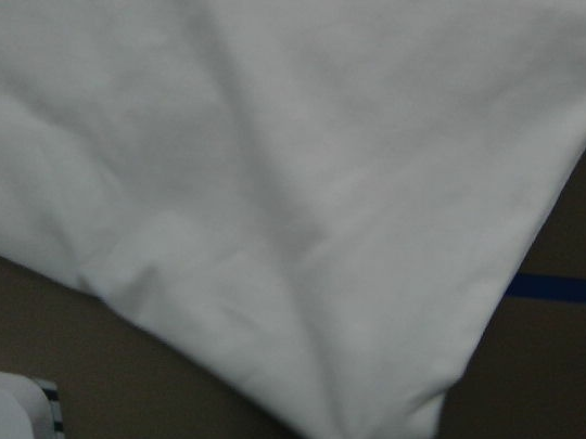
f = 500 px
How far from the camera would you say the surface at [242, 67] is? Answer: 182 mm
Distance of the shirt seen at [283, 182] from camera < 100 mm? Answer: No
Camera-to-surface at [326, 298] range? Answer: 184 mm
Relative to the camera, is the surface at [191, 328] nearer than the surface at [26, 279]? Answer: Yes
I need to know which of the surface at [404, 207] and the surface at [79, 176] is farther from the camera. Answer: The surface at [79, 176]
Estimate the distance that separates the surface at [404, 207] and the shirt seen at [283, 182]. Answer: 45 mm
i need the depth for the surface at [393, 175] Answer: 183 mm
